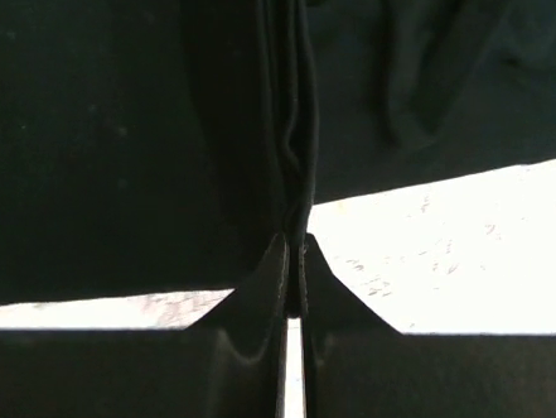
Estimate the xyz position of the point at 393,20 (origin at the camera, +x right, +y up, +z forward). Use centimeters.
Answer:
(6.2, 10.0, 25.4)

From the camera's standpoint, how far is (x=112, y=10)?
196 millimetres

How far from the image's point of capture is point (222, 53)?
206mm

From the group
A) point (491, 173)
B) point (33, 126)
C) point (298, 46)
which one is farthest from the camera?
point (491, 173)

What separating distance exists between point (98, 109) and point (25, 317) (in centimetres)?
9.4

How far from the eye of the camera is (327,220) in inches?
11.07

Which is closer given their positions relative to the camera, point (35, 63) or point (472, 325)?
point (35, 63)

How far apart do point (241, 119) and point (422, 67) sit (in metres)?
0.119

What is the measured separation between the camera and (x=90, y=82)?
0.650ft

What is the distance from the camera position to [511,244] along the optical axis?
36.9 centimetres

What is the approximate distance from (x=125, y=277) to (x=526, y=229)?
0.986 feet

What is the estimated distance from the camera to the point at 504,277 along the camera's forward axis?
0.373m

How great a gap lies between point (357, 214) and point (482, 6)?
0.137 meters

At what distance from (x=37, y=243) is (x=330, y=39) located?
16.4cm

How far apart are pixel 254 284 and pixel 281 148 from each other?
0.258ft

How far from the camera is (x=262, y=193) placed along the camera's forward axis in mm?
220

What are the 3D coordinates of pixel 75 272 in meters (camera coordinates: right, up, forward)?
(-0.085, -0.026, 0.213)

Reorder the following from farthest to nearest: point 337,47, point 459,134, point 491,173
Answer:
point 491,173, point 459,134, point 337,47

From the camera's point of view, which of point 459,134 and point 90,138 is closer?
point 90,138

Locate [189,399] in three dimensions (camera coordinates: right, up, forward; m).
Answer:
(-0.006, -0.012, 0.033)

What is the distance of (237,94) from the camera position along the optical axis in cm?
20.9

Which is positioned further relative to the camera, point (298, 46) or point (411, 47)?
point (411, 47)

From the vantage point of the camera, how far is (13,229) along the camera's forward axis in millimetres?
200
